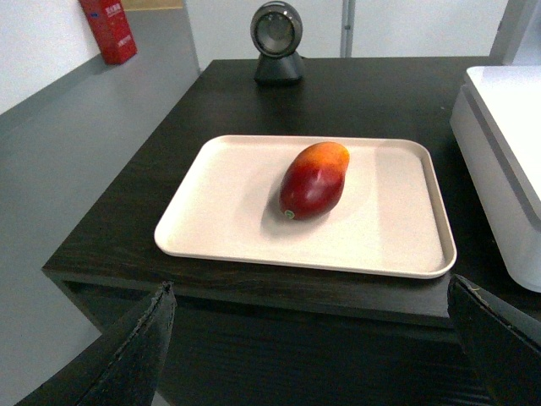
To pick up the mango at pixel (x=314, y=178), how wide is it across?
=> Roughly 6 centimeters
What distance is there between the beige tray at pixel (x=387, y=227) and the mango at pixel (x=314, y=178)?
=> Roughly 9 centimeters
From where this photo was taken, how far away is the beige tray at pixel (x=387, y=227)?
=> Roughly 36 centimeters
